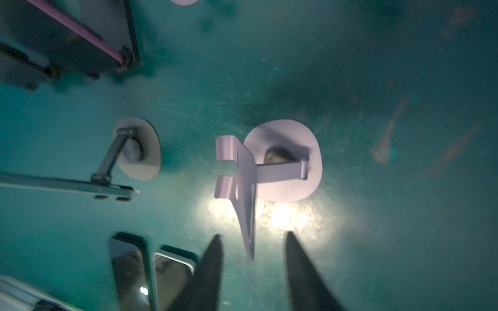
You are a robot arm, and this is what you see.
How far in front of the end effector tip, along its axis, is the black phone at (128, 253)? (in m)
Close to 0.108 m.
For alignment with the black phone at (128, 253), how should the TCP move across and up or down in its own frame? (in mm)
The gripper should go 184 mm left and 173 mm down.
